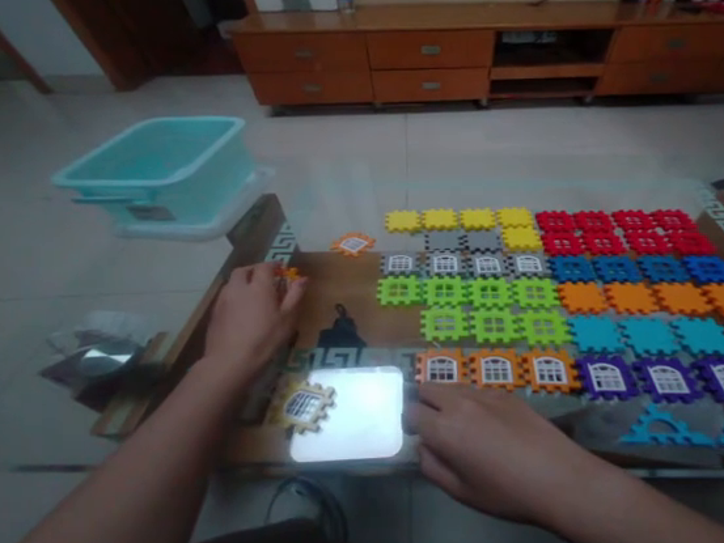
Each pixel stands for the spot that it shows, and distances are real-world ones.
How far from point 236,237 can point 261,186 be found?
132 mm

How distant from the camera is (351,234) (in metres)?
0.61

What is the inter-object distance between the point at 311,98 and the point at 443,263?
5.225 feet

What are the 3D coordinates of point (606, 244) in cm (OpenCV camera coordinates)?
(34.0, -4.5, 51.6)

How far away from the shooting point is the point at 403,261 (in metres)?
0.55

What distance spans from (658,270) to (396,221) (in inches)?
14.60

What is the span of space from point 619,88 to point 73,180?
203.6 centimetres

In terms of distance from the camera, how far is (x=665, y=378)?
38.5cm

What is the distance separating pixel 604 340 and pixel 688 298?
137 millimetres

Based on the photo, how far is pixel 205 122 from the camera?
0.68m

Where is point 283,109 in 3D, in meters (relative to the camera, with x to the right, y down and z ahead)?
(-0.382, -1.020, 1.888)

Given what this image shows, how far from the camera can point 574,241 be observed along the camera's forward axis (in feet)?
1.74

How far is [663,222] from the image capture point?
526mm

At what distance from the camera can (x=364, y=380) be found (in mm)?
1034

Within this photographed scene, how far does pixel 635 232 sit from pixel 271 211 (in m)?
0.64

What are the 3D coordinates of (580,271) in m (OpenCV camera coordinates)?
(0.281, 0.003, 0.491)

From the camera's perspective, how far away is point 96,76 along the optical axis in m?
2.32

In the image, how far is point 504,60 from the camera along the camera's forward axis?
1634 millimetres
